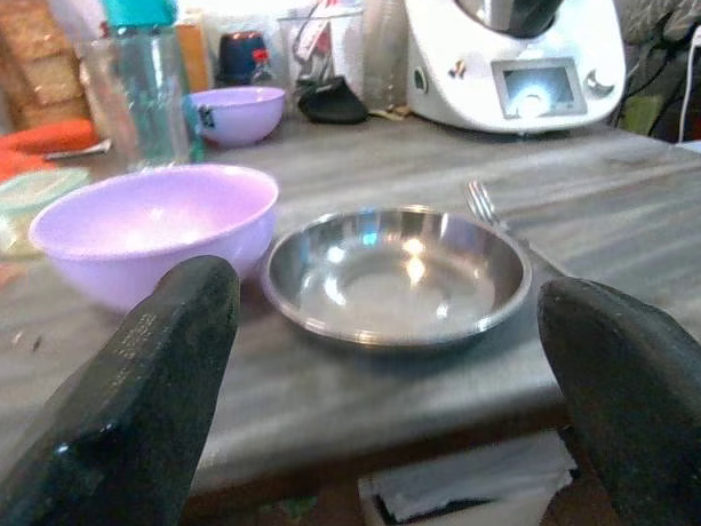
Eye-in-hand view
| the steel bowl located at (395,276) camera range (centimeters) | 30.7 |
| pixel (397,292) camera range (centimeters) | 29.5 |
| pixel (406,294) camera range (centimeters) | 29.3 |
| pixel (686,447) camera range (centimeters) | 6.0 |
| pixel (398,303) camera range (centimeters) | 28.6 |
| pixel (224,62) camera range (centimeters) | 68.9 |
